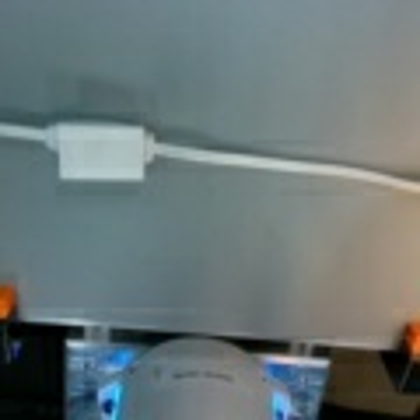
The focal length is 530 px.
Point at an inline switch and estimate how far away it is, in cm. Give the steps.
Location: (99, 152)
Edge pixels: (57, 152), (152, 152)
Size in pixels = 152 − 57 = 95 px
Actual size ≈ 5.0 cm
Distance from the camera = focal length × actual size ÷ size in pixels = 530 × 5.0 ÷ 95 = 27.9 cm
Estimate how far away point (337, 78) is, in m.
0.293
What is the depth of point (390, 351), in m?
0.378
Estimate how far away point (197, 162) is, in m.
0.313
